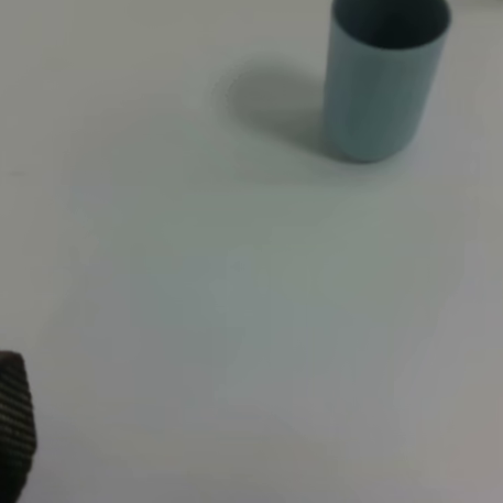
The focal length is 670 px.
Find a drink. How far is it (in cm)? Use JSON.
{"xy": [386, 69], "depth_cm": 36.4}
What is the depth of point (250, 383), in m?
0.33
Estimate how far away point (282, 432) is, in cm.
31.3
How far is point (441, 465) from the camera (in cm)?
30.3
